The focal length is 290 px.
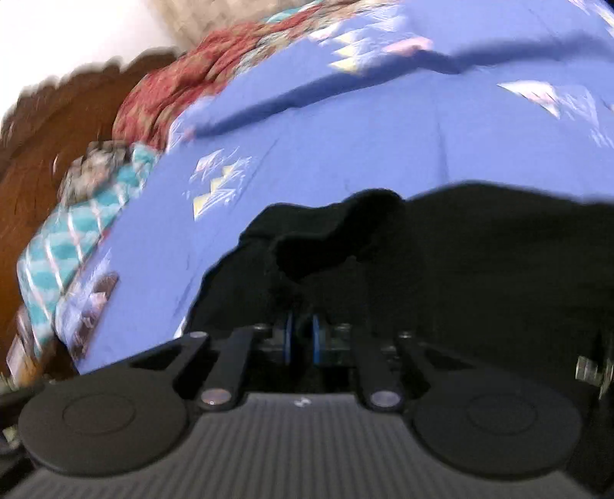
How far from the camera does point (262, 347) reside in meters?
0.094

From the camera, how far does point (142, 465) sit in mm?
33

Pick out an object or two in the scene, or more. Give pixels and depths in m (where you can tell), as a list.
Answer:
- red patterned blanket (184,81)
- pants (441,268)
- teal pillow (69,230)
- blue sheet (345,146): 0.381 m
- carved wooden headboard (49,127)

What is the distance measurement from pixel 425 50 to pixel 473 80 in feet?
0.359

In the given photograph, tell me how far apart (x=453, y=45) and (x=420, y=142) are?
10.40 inches

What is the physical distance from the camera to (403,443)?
0.042 metres

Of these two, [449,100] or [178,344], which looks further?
[449,100]

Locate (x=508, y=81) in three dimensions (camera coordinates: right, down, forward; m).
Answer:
(0.313, -0.259, 0.294)

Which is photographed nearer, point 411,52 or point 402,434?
point 402,434

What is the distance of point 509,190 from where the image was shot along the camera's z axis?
156mm

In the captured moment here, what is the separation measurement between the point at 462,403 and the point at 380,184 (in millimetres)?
269

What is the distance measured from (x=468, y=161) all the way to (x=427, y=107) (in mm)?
154

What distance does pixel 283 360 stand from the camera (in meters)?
0.095

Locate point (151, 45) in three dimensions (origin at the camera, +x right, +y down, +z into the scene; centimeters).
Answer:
(-77.9, -105.9, 103.9)

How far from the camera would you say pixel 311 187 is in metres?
0.352

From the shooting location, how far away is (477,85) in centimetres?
32.4

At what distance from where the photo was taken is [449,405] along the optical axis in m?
0.050

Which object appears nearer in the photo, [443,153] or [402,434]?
[402,434]
